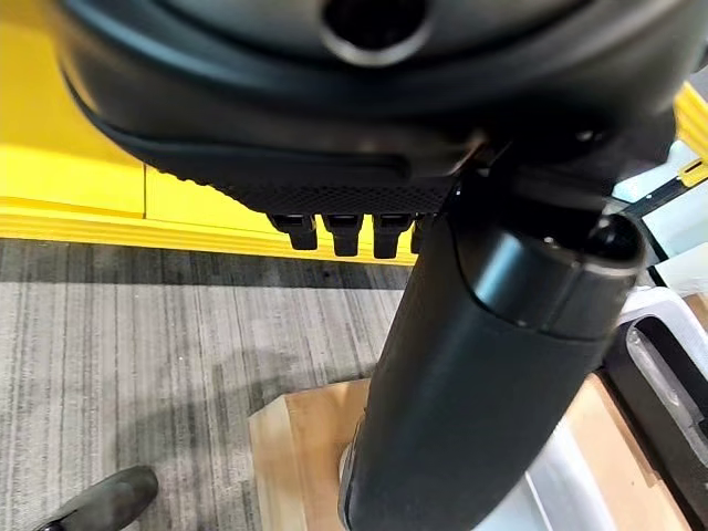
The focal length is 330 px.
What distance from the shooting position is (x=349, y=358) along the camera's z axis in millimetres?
718

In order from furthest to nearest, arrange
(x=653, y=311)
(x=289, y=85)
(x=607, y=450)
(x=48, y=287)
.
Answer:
(x=48, y=287)
(x=653, y=311)
(x=607, y=450)
(x=289, y=85)

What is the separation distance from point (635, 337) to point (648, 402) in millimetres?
113

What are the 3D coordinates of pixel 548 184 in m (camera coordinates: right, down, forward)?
(0.035, -0.019, 0.066)

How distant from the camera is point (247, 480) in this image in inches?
20.68

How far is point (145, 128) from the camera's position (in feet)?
0.183

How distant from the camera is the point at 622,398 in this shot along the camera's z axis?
38.1 cm

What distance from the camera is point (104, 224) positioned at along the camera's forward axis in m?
0.394

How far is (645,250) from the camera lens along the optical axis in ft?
0.229

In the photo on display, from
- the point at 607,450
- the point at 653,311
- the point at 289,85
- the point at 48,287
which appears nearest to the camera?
the point at 289,85

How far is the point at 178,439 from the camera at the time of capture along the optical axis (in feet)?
1.687

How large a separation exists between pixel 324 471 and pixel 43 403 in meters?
0.413

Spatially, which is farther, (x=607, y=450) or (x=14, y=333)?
(x=14, y=333)

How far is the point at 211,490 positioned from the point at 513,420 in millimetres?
571

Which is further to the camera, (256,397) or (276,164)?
(256,397)

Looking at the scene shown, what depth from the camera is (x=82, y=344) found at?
1.723 ft

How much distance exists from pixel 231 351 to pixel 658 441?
622 millimetres

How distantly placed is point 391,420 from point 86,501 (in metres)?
0.537

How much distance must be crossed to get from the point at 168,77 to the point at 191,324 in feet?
2.120

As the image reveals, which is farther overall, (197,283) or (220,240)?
(197,283)

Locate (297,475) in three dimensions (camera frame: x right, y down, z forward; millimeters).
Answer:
(-90, 243, 413)

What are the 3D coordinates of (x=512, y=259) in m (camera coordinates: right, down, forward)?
(0.028, -0.004, 0.066)

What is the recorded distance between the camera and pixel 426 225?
11.6cm
